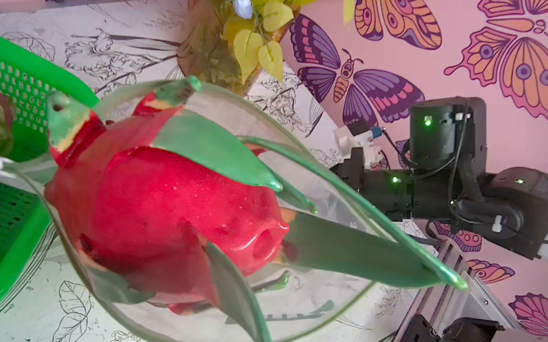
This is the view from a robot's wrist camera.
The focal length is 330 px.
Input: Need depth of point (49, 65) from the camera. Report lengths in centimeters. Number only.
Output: 36
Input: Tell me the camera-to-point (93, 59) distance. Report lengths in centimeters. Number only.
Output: 51
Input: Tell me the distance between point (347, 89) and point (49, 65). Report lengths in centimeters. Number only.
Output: 54
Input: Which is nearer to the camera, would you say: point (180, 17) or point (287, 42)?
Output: point (180, 17)
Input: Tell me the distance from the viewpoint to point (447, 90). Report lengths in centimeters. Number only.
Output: 60
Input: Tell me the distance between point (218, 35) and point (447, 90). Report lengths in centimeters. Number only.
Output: 40
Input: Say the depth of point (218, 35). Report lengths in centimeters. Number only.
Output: 52
